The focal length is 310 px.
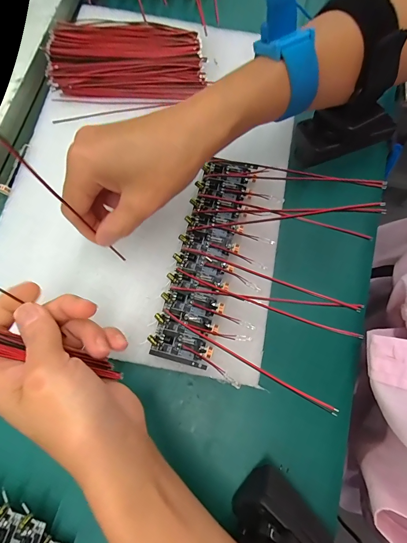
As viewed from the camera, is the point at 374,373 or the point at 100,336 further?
the point at 374,373

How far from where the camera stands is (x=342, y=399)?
0.222 metres

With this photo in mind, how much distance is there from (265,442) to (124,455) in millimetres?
111

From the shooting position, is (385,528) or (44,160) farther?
(44,160)

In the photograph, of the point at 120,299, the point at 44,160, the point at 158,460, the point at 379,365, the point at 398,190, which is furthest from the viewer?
the point at 398,190

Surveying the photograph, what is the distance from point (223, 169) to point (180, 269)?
3.57 inches

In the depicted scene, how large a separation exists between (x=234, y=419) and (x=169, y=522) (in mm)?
82

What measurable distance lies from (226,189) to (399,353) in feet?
0.543

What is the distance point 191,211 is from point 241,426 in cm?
16.3

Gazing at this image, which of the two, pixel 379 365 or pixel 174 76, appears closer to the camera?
pixel 379 365

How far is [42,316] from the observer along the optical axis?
17.3 centimetres

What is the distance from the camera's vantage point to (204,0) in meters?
0.328

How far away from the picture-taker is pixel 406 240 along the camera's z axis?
411mm

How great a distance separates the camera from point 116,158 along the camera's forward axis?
0.162m

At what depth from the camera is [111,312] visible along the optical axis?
0.740 ft

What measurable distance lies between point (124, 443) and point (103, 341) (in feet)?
0.179

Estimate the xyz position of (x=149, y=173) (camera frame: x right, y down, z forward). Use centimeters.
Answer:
(-2.9, -5.3, 16.8)

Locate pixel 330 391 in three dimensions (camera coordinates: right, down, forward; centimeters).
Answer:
(9.2, 8.8, 22.5)

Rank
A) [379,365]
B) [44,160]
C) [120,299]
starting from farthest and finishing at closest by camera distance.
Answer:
1. [44,160]
2. [120,299]
3. [379,365]

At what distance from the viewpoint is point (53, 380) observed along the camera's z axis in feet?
0.467

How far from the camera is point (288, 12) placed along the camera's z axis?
0.163 metres

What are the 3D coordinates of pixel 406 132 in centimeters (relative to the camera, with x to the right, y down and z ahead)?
(71.0, -48.8, 107.9)

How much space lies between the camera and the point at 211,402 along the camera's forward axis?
221 millimetres
